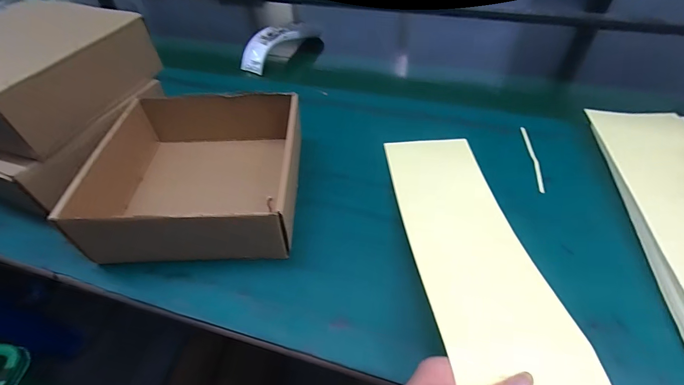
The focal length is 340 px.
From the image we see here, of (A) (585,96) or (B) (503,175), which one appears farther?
(A) (585,96)

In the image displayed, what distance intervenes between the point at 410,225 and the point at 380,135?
0.529 feet

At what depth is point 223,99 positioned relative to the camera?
41.8cm

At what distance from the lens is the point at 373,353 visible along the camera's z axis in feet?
0.94

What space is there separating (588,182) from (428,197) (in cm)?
19.1

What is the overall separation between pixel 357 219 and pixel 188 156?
0.913 feet

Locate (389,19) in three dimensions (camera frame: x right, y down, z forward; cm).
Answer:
(21.5, -78.9, 157.1)

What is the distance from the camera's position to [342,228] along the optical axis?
0.37 meters

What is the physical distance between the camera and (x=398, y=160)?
429 millimetres

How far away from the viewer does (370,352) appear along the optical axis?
288 mm

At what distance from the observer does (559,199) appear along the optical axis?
0.38 metres

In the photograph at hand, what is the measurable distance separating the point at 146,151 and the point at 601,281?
51.2cm

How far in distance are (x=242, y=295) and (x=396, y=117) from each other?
318mm

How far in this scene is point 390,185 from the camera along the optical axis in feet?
1.30

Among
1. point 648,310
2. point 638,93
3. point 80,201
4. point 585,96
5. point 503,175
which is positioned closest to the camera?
point 648,310

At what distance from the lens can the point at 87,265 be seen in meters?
0.34

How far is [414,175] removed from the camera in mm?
411

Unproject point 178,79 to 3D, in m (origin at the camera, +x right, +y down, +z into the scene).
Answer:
(-0.293, -0.202, 0.617)

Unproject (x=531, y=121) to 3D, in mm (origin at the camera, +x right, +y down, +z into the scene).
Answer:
(267, -100, 485)

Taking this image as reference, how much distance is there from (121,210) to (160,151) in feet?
0.34

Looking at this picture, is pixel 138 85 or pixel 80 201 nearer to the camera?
pixel 80 201

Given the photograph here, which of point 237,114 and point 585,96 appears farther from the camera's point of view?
point 585,96

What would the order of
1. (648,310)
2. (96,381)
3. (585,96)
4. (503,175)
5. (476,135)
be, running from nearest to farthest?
(648,310), (503,175), (476,135), (96,381), (585,96)
